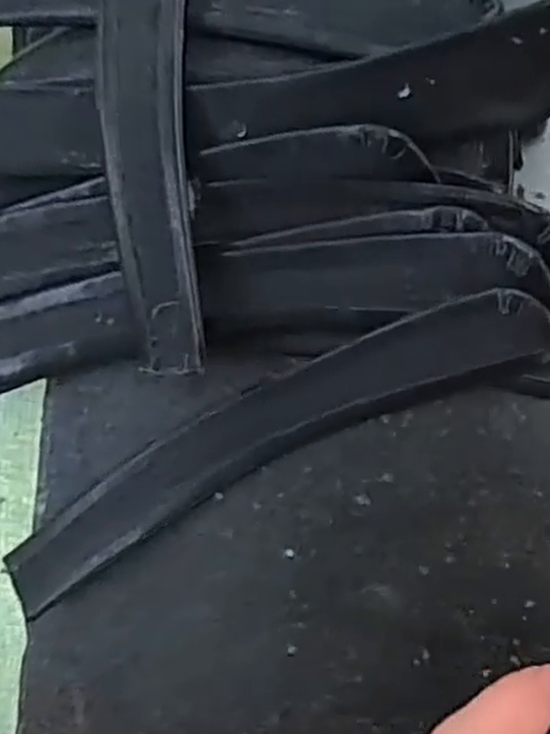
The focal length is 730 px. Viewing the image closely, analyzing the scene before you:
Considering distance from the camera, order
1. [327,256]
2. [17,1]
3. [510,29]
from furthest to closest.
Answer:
[17,1] > [327,256] > [510,29]

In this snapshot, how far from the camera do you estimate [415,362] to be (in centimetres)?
18.8

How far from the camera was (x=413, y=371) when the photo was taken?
0.188 meters

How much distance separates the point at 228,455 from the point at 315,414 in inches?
1.07

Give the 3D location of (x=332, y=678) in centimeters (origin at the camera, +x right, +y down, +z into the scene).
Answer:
(1.7, 8.8, 20.2)

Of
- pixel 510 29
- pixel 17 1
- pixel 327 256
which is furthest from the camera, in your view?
pixel 17 1

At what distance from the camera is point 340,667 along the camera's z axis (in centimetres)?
20.2

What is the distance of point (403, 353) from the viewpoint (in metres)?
0.188

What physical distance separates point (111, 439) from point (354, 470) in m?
0.068

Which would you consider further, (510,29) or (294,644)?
(294,644)

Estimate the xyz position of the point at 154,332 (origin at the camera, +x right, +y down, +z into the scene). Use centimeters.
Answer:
(-2.9, -0.8, 19.4)

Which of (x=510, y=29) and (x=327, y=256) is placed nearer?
(x=510, y=29)

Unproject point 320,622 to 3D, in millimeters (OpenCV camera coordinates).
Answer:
(13, 72, 202)

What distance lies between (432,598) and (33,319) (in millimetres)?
131

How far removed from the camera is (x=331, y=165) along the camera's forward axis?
0.602 ft

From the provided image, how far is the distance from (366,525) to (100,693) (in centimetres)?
9.2

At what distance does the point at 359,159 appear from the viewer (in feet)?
0.592

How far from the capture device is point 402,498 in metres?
0.195

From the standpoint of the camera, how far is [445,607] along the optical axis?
194mm

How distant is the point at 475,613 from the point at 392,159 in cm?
12.1

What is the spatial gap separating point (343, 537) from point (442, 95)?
11.6cm

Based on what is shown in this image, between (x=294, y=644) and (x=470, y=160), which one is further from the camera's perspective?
(x=294, y=644)

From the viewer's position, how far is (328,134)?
0.182 metres
